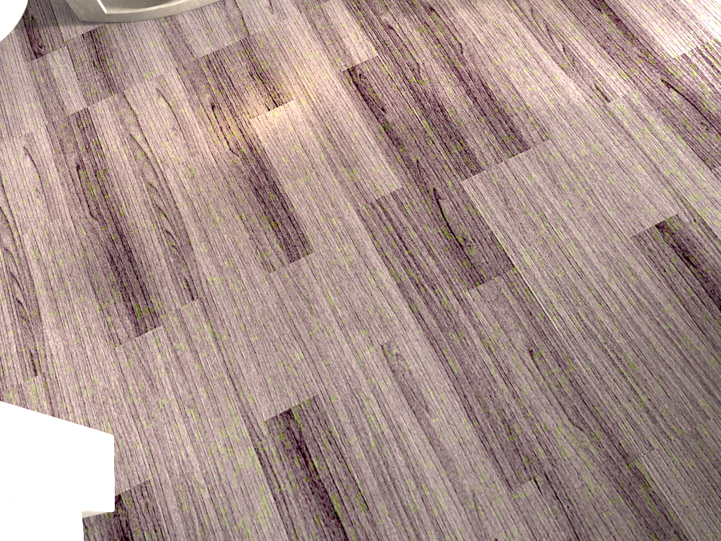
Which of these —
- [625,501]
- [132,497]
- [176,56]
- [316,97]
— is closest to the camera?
[625,501]

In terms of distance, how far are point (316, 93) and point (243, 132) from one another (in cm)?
21

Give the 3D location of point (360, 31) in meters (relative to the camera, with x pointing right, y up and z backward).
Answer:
(0.00, 0.56, -1.63)

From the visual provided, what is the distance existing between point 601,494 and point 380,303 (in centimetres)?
54

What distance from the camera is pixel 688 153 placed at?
1.38 m

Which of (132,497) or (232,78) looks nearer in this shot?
(132,497)

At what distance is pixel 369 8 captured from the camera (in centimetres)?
166

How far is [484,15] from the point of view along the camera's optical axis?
63.2 inches

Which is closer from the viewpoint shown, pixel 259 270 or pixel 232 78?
pixel 259 270

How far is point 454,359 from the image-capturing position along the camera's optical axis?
1.25 meters

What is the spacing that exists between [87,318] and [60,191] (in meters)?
0.35

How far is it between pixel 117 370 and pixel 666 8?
1.55 meters

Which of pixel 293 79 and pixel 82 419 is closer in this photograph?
pixel 82 419

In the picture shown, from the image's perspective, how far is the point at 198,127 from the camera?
61.2 inches

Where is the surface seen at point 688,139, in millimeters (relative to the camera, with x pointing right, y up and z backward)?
(735, 240, -1397)

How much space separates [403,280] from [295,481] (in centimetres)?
46

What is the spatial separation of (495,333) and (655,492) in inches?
15.5

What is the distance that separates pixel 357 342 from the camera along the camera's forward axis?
4.22 ft

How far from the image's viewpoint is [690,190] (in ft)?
4.41

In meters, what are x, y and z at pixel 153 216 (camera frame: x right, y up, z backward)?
(-0.48, 0.07, -1.46)

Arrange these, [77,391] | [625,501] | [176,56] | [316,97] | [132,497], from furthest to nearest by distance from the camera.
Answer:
1. [176,56]
2. [316,97]
3. [77,391]
4. [132,497]
5. [625,501]

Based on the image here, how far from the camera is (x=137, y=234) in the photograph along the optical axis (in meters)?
1.45

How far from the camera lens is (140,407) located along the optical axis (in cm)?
128
